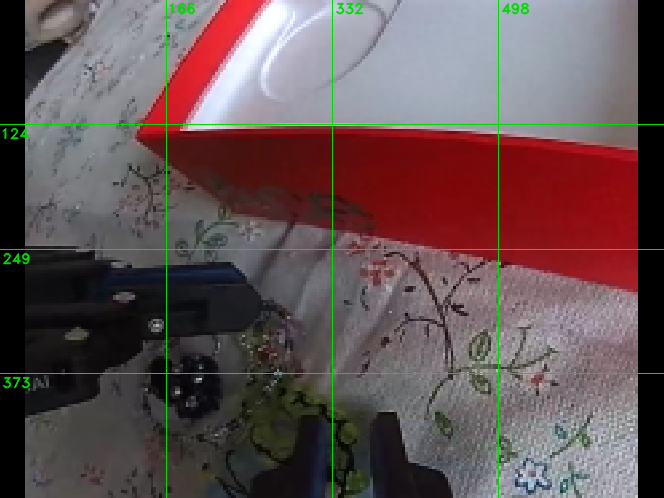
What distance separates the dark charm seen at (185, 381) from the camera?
16.1 centimeters.
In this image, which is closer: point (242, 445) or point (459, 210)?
Point (459, 210).
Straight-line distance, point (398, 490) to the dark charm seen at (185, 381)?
10.0 centimeters.
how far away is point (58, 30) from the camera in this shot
69.7 centimeters.
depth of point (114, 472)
17.0 centimeters.
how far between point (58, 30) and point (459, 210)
85.7 centimeters.
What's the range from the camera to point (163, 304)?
14.5 centimeters.
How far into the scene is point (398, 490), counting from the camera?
8.4 centimeters.
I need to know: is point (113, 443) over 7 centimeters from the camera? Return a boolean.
True
